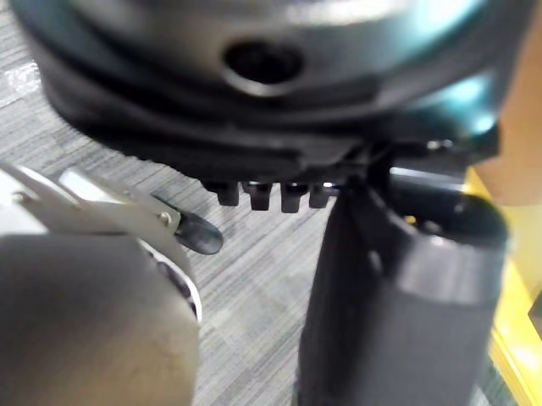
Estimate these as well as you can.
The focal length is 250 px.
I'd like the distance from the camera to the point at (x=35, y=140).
483 mm
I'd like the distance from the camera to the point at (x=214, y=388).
615 mm
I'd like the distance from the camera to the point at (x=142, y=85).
42 mm
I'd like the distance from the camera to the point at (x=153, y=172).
549 mm
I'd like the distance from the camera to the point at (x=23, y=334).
74 mm
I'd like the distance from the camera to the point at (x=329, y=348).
60 mm
